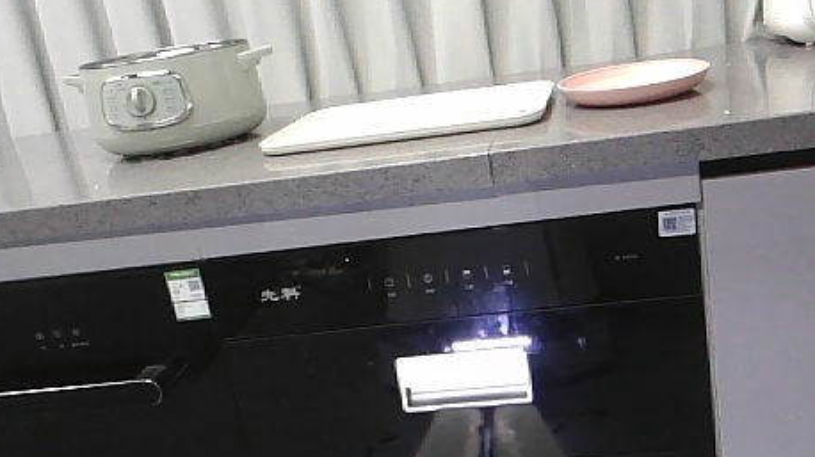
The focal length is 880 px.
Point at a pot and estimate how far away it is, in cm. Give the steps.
Position in the image: (178, 96)
Endpoints: (89, 114), (259, 82)
Size in pixels = sqrt((259 - 89)^2 + (114 - 82)^2) = 173 px
Actual size: about 23.3 cm
Distance from the camera = focal length * actual size / size in pixels = 880 * 23.3 / 173 = 118.5 cm
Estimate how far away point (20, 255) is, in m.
1.080
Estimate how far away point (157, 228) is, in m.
1.046
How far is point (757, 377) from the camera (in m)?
1.044
